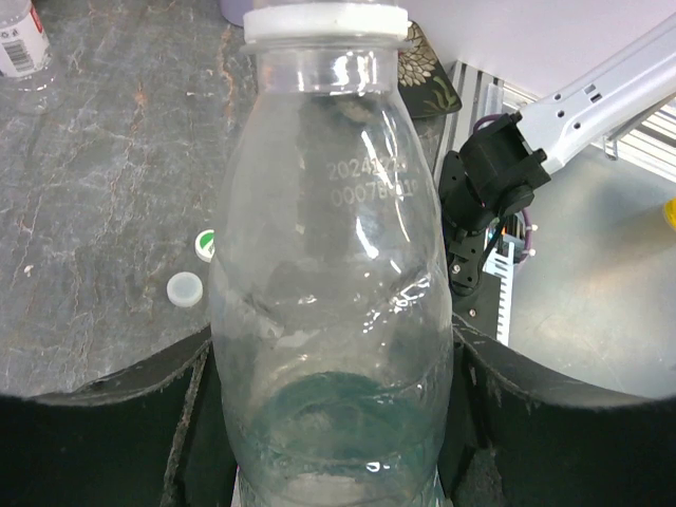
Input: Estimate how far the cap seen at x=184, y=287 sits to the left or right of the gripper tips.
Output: 15.0 centimeters to the left.
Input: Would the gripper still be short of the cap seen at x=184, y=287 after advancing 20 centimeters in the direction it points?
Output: No.
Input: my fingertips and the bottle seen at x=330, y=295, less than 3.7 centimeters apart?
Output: No.
